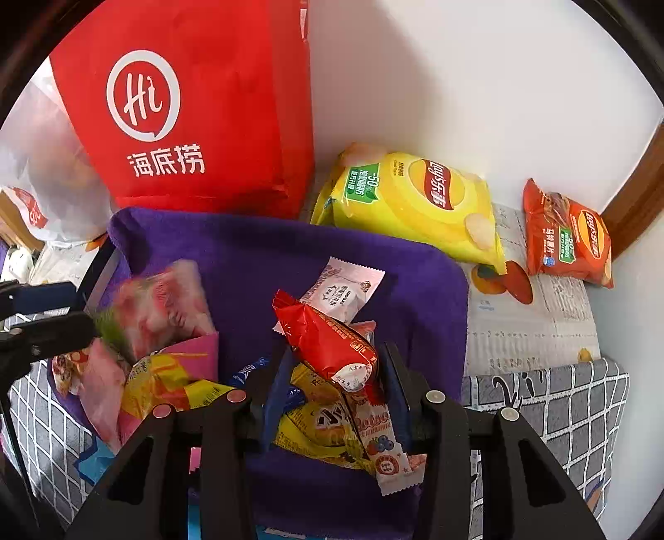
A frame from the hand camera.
Is the red fabric bag located at (199, 104) nearer than 7.5 centimeters to the camera or not?
Answer:
No.
Is the glossy red foil snack packet located at (328, 340) nearer than 15 centimeters to the camera or not?
Answer:
Yes.
Is the surface at (544, 266) nearer than 14 centimeters to the camera or not?
Answer:
No.
Is the heaped purple cloth-lined tray located at (415, 290) nearer than 42 centimeters to the camera or not?
Answer:
Yes.
Is the surface at (440, 195) nearer than 40 centimeters to the camera or not?
Answer:
Yes.
